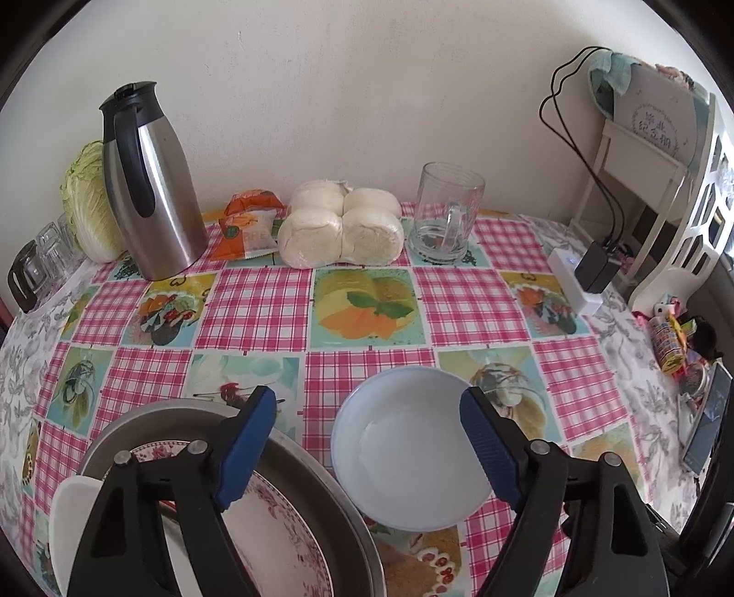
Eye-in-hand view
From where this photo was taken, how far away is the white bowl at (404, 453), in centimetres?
Around 18.4 cm
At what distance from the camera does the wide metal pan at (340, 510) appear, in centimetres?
Around 12.9 cm
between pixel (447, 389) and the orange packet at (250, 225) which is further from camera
The orange packet at (250, 225)
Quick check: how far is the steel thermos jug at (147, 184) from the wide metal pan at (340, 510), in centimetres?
Around 32.8 cm
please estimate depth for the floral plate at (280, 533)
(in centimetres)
Around 13.1 cm
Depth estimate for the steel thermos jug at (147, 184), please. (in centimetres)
Around 20.0 cm
